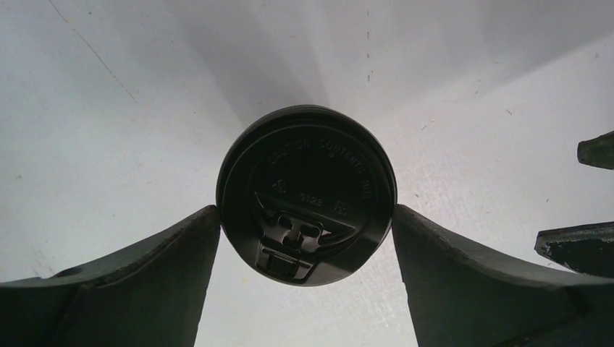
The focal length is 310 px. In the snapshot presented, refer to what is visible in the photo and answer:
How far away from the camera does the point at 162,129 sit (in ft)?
0.819

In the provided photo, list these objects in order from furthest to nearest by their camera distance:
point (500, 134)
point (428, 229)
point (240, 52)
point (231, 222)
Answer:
point (500, 134) → point (240, 52) → point (231, 222) → point (428, 229)

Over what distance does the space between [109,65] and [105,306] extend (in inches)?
9.12

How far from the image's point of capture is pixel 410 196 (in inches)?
10.62

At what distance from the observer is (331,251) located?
14.6 centimetres

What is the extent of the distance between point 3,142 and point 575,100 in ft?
1.528

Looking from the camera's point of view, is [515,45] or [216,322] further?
[216,322]

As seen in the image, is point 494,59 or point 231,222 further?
point 494,59

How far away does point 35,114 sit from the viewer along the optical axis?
9.62 inches

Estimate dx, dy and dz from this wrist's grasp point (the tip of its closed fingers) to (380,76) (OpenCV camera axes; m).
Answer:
(0.058, -0.095, 0.094)

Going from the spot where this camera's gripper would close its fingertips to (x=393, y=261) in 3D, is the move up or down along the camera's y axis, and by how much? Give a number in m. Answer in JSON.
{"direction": "down", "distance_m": 0.062}

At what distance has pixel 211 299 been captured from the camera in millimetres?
292

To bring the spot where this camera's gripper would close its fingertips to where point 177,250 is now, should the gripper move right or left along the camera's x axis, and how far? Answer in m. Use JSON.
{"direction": "left", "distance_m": 0.041}

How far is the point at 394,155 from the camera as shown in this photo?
26.0 centimetres

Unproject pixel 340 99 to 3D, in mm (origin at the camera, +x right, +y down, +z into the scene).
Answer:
(25, -60, 247)

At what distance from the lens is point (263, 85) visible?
0.797 feet

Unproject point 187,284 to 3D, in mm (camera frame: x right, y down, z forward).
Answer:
(-43, 39, 109)

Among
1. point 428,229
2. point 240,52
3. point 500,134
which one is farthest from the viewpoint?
point 500,134

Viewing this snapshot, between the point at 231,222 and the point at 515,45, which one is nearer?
the point at 231,222

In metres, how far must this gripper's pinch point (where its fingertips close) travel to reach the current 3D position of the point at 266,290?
0.172

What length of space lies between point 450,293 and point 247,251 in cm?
9.0

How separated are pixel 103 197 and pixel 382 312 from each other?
10.84 inches

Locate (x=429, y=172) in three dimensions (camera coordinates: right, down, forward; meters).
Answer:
(0.103, -0.002, 0.264)

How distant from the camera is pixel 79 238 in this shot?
0.272 metres

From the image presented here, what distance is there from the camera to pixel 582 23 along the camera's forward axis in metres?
0.236

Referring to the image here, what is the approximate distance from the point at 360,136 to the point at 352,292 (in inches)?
8.20

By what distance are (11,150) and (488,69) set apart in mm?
389
